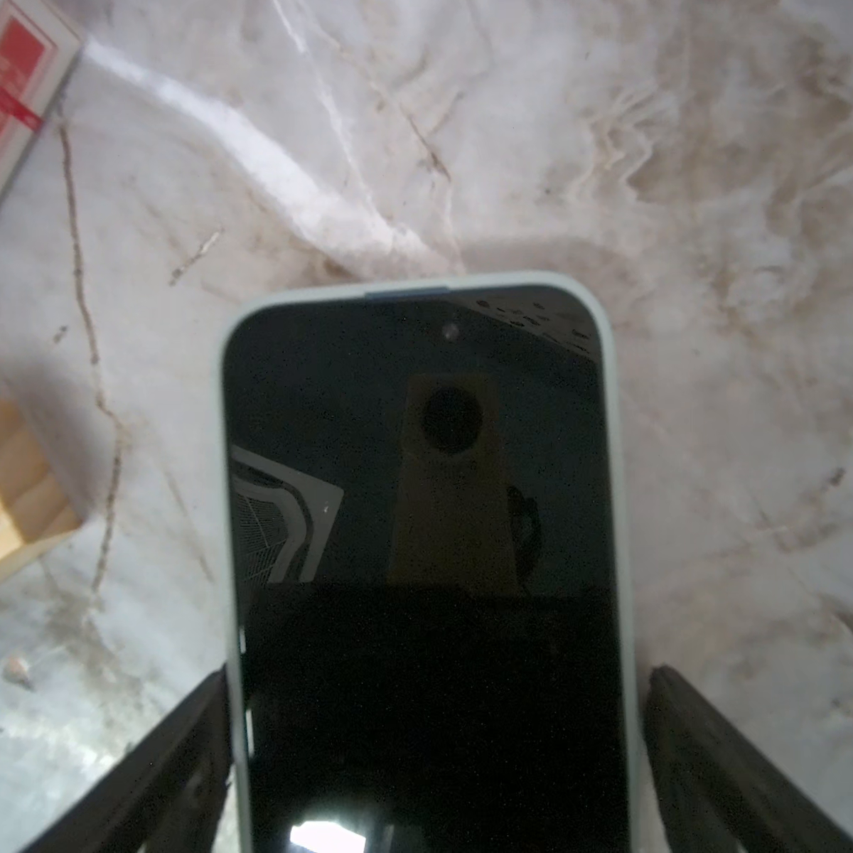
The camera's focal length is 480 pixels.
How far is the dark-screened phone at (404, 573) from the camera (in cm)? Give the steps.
Actual span ≈ 7.0 cm
Endpoints: (235, 581), (617, 565)
Span in the image = sqrt((617 - 235)^2 + (581 - 565)^2) = 382 px
Depth = focal length * actual span / span in the image = 480 * 7.0 / 382 = 8.8 cm
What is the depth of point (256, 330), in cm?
8.9
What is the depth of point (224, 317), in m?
0.099
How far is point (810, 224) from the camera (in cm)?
9.8
